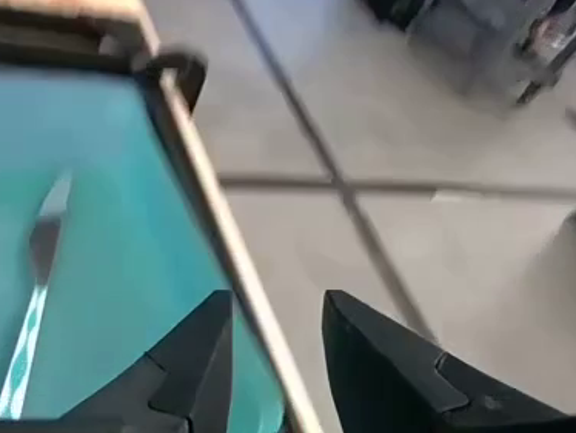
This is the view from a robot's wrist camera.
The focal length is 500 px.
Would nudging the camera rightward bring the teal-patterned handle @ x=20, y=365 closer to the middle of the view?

No.

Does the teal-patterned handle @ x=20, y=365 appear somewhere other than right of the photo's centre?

Yes.

